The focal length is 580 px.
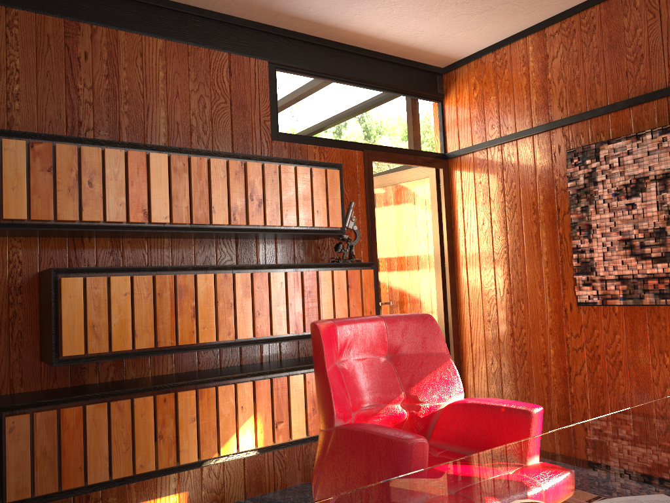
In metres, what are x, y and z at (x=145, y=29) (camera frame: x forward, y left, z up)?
(2.90, 0.95, 1.11)

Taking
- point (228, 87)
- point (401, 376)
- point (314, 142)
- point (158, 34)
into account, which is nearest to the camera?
point (401, 376)

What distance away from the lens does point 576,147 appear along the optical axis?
10.5ft

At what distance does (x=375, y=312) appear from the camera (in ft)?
10.6

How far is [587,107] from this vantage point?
321 cm

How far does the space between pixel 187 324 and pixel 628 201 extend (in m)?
2.25

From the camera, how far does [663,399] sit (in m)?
1.99

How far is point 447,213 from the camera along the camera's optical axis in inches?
158

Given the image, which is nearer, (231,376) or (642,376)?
(231,376)

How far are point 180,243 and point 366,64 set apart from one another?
1707 mm

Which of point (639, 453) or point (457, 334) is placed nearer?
point (639, 453)

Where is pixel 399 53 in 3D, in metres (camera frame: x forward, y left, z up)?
(3.79, -0.42, 1.29)

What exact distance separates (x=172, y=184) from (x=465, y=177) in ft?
6.91

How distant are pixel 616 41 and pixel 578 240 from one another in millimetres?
1066

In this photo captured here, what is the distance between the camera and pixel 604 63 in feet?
10.2

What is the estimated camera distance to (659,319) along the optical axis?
114 inches

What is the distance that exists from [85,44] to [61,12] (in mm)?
168

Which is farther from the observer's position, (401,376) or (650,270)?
(650,270)

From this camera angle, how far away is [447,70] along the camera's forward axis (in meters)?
4.05

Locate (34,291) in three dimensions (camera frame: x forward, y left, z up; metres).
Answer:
(2.53, 1.31, -0.18)

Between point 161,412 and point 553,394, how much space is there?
2.21 m

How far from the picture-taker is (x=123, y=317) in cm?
243

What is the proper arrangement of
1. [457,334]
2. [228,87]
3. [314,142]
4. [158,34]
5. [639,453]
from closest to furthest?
[639,453]
[158,34]
[228,87]
[314,142]
[457,334]
